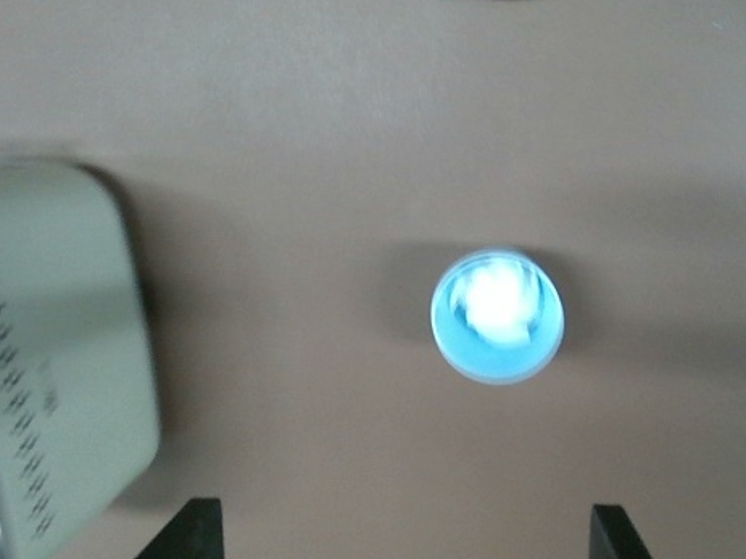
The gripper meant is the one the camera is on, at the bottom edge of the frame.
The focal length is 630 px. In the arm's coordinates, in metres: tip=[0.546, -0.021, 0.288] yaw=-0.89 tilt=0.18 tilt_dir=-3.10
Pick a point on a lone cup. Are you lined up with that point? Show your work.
Lone cup: at (497, 313)
Spot straight below the gripper: (472, 303)
Offset right in the picture ≈ 0.016 m
Offset up in the picture ≈ -0.007 m
Picture right, in the arm's axes = (cos(yaw), sin(yaw)) = (cos(-0.89), sin(-0.89)) = (0.629, -0.777)
Picture up, in the arm's axes = (-sin(yaw), cos(yaw)) = (0.777, 0.629)
Move = offset right · picture right + offset up · picture up = 0.016 · (0.629, -0.777) + (-0.007) · (0.777, 0.629) = (0.005, -0.017) m
Target = tip + move = (0.546, -0.021) + (0.005, -0.017) = (0.551, -0.038) m
Distance to move = √(0.005² + (-0.017)²) = 0.018 m
Lined up (within 0.02 m)? 0.018 < 0.02, so yes
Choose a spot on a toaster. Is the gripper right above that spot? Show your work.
Toaster: at (31, 369)
Spot straight below the gripper: (472, 303)
Offset right in the picture ≈ -0.244 m
Offset up in the picture ≈ -0.015 m
Picture right, in the arm's axes = (cos(yaw), sin(yaw)) = (cos(-0.89), sin(-0.89)) = (0.629, -0.777)
Picture up, in the arm's axes = (-sin(yaw), cos(yaw)) = (0.777, 0.629)
Move = offset right · picture right + offset up · picture up = -0.244 · (0.629, -0.777) + (-0.015) · (0.777, 0.629) = (-0.165, 0.180) m
Target = tip + move = (0.546, -0.021) + (-0.165, 0.180) = (0.381, 0.159) m
Distance to move = √((-0.165)² + 0.180²) = 0.244 m
Lined up (within 0.02 m)? 0.244 ≥ 0.02, so no
